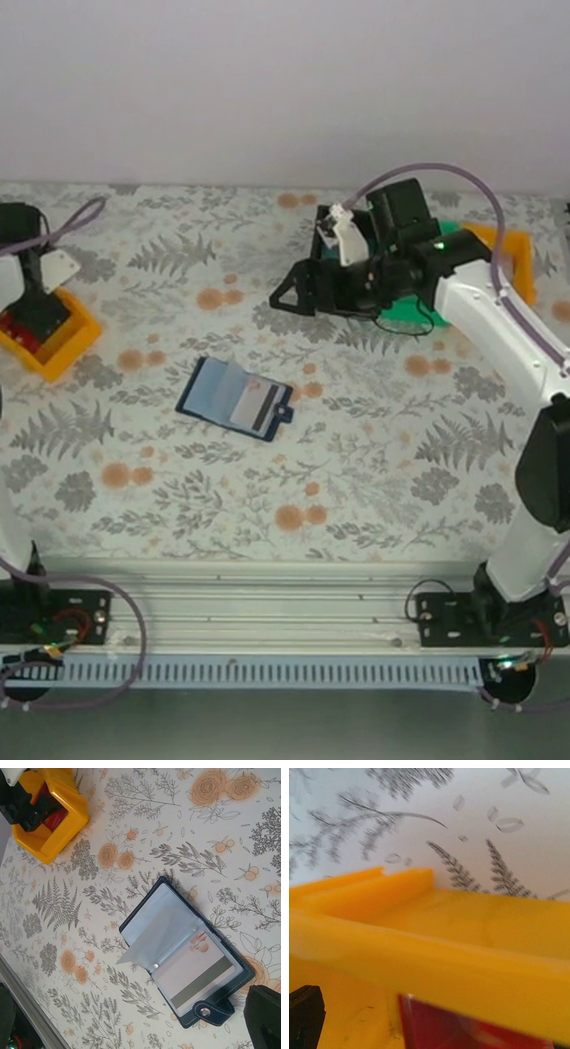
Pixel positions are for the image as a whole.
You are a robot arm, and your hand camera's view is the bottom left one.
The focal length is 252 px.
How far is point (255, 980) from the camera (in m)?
0.253
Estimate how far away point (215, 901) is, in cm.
28.5
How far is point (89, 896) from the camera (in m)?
0.417
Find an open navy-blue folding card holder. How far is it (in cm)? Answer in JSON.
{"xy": [159, 922], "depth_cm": 28.1}
